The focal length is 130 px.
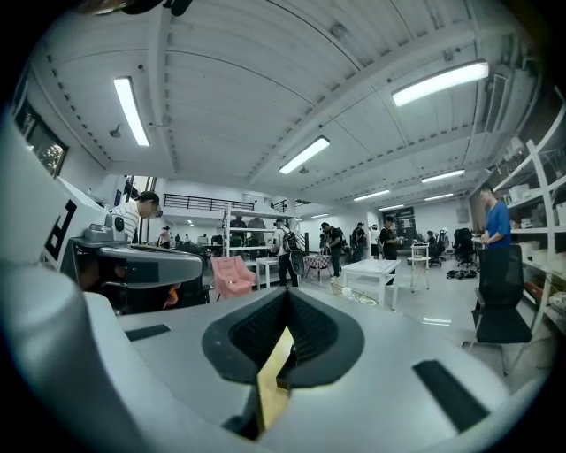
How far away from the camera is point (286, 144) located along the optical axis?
80.15 inches

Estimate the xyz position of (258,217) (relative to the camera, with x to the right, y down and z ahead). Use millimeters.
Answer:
(-768, -134, 3716)

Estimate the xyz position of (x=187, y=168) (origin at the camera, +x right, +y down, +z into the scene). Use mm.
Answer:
(-2514, -1372, 2839)

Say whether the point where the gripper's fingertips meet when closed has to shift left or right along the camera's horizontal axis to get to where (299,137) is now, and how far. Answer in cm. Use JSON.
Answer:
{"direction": "right", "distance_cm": 21.7}

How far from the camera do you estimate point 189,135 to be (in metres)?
1.804

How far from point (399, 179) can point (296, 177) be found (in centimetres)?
318.6

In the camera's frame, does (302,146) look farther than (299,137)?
Yes

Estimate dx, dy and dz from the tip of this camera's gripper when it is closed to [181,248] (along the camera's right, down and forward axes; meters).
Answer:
(-1.449, 0.315, 1.463)

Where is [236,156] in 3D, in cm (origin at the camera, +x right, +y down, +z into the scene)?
(-105.7, -141.3, 259.8)

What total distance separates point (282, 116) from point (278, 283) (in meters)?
3.558

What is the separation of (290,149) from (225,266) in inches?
104.11

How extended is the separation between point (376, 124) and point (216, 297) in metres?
4.322

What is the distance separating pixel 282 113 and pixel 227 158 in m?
1.644

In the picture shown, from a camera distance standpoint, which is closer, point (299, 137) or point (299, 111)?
point (299, 111)

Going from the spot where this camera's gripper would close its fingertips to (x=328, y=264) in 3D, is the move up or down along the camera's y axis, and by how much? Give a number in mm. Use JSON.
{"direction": "down", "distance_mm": 1168}

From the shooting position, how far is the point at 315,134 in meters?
2.022

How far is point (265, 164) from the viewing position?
2641mm

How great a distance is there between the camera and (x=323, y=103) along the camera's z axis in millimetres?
1334

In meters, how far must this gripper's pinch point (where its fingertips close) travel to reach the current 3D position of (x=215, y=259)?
2.692

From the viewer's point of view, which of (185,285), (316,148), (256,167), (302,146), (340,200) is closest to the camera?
(185,285)

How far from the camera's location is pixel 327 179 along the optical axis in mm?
3706

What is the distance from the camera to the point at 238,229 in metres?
2.855

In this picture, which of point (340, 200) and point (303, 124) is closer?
point (303, 124)

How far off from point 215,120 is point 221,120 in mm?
97

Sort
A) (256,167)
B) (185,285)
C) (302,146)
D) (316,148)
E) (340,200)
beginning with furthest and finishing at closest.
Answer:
1. (340,200)
2. (256,167)
3. (302,146)
4. (316,148)
5. (185,285)

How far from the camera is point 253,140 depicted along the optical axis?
2.141 meters

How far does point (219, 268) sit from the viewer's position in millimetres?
2317
